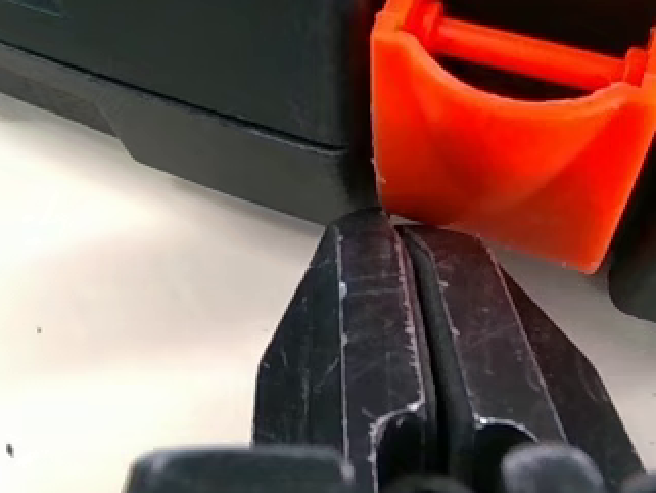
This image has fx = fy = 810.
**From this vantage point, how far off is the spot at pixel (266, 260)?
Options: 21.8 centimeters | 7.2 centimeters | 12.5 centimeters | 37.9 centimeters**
12.5 centimeters

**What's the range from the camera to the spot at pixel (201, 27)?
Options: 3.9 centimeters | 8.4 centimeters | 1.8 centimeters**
8.4 centimeters

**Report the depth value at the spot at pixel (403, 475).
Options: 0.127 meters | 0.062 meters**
0.062 meters

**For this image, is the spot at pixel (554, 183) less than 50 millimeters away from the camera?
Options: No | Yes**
No

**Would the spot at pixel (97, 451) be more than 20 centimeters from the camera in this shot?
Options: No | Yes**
No

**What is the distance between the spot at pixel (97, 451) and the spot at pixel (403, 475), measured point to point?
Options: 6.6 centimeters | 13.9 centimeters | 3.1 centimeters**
6.6 centimeters

